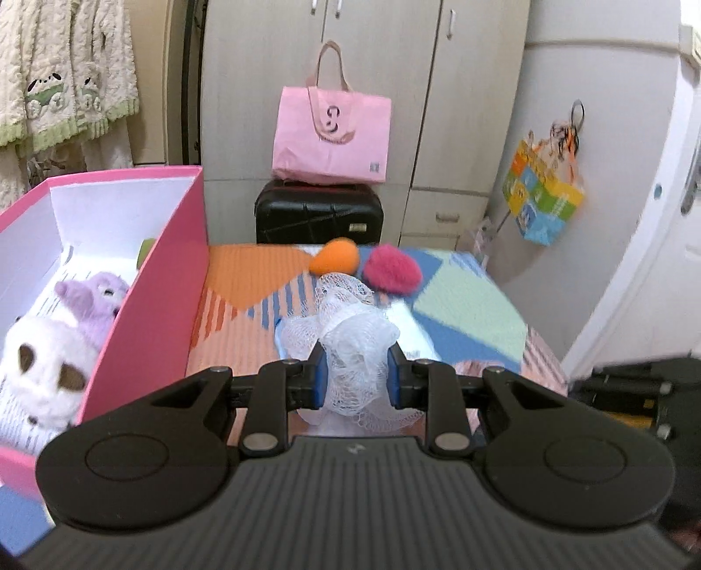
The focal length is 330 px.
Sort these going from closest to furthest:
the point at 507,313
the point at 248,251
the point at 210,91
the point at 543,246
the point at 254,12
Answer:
the point at 507,313, the point at 248,251, the point at 254,12, the point at 210,91, the point at 543,246

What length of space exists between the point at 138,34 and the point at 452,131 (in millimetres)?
1127

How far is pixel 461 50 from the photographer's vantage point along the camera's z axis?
2.748ft

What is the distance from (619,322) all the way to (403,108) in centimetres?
90.9

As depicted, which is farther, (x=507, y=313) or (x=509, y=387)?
(x=507, y=313)

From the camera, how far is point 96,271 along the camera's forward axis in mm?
283

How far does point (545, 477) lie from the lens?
1.68 inches

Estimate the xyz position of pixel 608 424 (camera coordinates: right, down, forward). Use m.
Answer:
(0.058, 0.035, 0.051)

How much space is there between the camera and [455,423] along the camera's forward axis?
0.067 m

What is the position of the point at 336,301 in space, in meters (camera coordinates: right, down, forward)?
(-0.009, 0.015, 0.158)

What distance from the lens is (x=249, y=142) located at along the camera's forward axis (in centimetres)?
90.9

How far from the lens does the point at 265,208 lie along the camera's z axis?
0.830 m

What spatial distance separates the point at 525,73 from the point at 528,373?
1134mm

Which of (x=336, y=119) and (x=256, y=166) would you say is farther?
(x=256, y=166)

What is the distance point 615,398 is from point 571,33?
1.085 m

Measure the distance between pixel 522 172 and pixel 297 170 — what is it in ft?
2.112

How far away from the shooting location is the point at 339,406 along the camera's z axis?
0.138m

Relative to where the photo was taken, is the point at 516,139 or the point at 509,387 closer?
the point at 509,387

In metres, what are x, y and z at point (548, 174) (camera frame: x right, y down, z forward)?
(0.502, -0.249, 0.714)

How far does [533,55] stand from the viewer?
848 millimetres

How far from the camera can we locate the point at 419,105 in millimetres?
932

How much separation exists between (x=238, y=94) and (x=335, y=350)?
36.79 inches

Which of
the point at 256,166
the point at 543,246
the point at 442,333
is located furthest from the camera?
the point at 256,166
